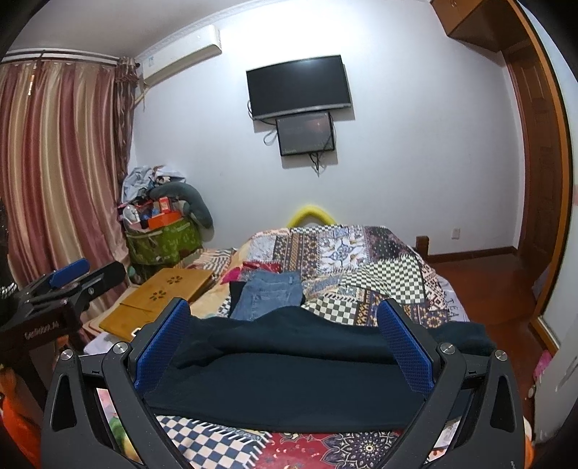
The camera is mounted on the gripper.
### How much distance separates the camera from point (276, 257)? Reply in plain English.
Maybe 0.92 m.

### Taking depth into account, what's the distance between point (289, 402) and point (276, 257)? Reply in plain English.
About 0.68 m apart.

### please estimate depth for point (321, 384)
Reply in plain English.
Approximately 0.30 m.

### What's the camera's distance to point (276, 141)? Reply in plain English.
Point (276, 141) sits about 1.60 m away.

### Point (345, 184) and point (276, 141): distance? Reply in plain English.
My estimate is 0.61 m.

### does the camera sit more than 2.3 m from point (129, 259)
No

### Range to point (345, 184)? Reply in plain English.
Its depth is about 1.60 m.

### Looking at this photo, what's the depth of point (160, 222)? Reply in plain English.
The camera is 1.53 m from point (160, 222).

